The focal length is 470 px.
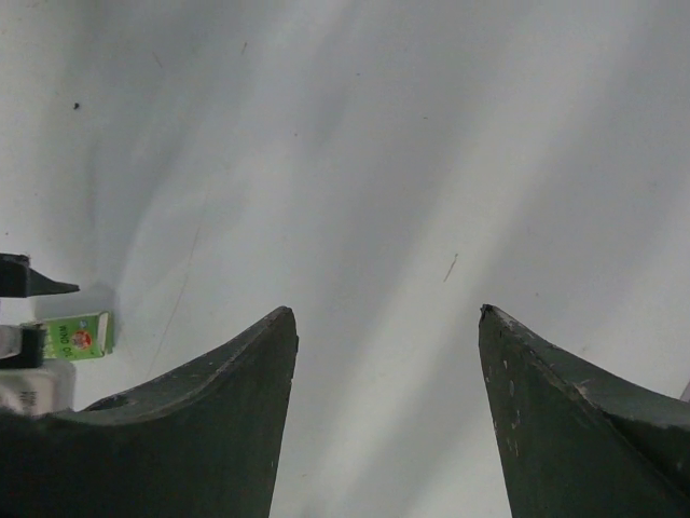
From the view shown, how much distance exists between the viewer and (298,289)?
1.271 ft

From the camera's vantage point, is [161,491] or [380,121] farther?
[380,121]

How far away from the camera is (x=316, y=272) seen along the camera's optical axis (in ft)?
1.267

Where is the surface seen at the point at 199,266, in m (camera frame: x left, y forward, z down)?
(0.116, 0.387, 0.006)

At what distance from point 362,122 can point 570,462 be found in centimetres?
33.8

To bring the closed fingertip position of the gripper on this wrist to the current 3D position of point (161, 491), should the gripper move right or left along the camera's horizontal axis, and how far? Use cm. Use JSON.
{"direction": "left", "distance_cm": 3.8}

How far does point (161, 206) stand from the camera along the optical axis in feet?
1.257

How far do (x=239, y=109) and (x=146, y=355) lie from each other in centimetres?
21.3

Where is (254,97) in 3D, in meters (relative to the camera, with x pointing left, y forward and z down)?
(0.070, 0.376, -0.128)

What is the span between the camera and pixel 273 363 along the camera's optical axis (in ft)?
0.387

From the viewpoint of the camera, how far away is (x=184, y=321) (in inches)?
15.37

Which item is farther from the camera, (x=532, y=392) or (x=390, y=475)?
(x=390, y=475)

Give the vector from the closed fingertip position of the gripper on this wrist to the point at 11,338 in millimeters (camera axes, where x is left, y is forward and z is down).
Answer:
(149, 51, 14)

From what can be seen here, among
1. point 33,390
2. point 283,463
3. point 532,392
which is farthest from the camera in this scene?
point 283,463

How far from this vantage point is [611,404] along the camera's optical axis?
6.8 cm

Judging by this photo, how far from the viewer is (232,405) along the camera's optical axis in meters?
0.089

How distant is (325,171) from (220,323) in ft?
0.495

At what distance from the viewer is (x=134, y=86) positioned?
376 millimetres

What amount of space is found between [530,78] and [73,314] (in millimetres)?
419

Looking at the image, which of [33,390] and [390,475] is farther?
[390,475]

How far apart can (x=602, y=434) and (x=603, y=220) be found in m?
0.375

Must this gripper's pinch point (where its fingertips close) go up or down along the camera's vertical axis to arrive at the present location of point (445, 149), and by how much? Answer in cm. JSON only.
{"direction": "up", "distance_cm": 10.8}

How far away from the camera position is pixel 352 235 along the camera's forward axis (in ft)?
1.257

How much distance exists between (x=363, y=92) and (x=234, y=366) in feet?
1.053

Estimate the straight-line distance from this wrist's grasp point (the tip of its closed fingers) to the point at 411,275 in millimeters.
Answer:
240

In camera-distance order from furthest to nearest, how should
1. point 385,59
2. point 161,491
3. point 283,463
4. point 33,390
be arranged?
point 283,463, point 385,59, point 33,390, point 161,491

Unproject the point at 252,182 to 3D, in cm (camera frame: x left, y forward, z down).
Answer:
(7.3, 38.1, -6.1)
